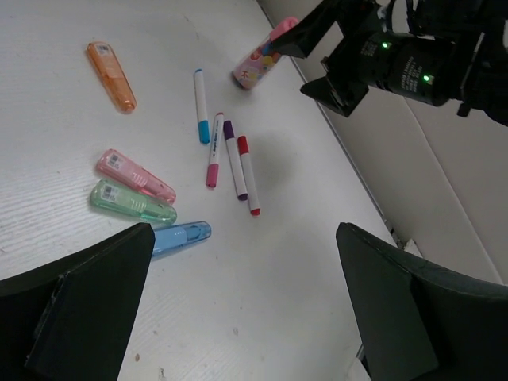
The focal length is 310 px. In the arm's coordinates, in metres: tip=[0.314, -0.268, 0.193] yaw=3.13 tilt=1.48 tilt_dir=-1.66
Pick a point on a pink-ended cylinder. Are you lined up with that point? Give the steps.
Pink-ended cylinder: pixel (255, 67)
Going straight down, the gripper lands at: (115, 300)
Offset right in the image ~ 0.113 m
Offset up in the image ~ 0.359 m
Image right, in the arm's axes = (cos(yaw), sin(yaw)) = (cos(3.13), sin(3.13)) = (-1.000, 0.012)
Image up, in the arm's axes = (-sin(yaw), cos(yaw)) = (-0.012, -1.000)
Move = offset right * image right + offset up * image up = 0.113 * (-1.000, 0.012) + 0.359 * (-0.012, -1.000) = (-0.117, -0.358) m
Goal = tip + move = (0.314, -0.268) + (-0.117, -0.358) = (0.197, -0.626) m
Distance to move = sqrt((-0.117)**2 + (-0.358)**2) = 0.377 m
Lined up (within 0.02 m)? 0.377 >= 0.02, so no
